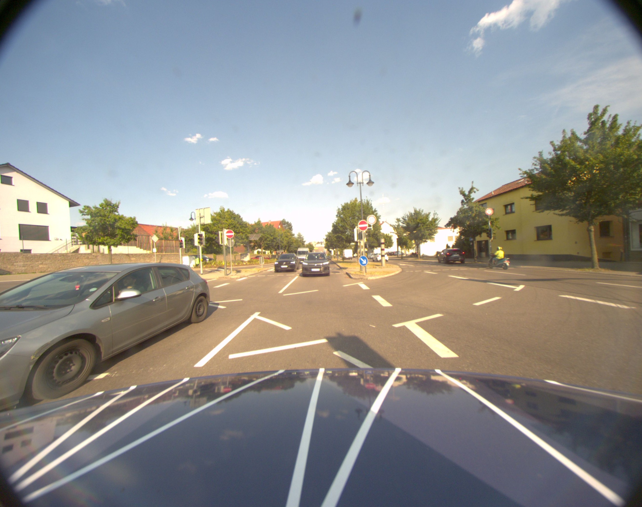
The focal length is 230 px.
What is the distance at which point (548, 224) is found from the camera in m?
19.5

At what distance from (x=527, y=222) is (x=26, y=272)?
1963 inches

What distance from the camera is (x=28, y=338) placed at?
243 cm

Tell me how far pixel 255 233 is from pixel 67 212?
975 inches

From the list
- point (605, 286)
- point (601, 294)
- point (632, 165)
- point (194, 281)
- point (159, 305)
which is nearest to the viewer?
point (159, 305)

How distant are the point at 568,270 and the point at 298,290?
55.8 feet

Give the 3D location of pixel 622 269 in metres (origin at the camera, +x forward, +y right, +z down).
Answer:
(13.07, 17.40, 0.78)

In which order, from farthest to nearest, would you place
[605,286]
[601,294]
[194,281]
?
[605,286] > [601,294] > [194,281]

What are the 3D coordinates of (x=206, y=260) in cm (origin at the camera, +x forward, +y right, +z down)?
(3020, -1548, 62)

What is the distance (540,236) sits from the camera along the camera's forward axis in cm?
2065

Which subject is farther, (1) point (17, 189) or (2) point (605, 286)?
(1) point (17, 189)

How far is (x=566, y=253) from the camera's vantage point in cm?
1818

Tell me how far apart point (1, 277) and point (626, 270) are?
1782 inches

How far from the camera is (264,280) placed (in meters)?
14.9

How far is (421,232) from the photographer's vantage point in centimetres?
3466

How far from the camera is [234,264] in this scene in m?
32.1

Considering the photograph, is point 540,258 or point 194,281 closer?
point 194,281

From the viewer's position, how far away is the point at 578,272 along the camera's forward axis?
43.1 ft

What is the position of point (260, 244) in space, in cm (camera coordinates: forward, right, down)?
(4375, -1207, -223)

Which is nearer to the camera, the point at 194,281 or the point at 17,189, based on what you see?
the point at 194,281

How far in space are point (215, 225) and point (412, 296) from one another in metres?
27.8

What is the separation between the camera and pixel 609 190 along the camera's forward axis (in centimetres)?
1159

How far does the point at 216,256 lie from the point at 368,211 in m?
36.4
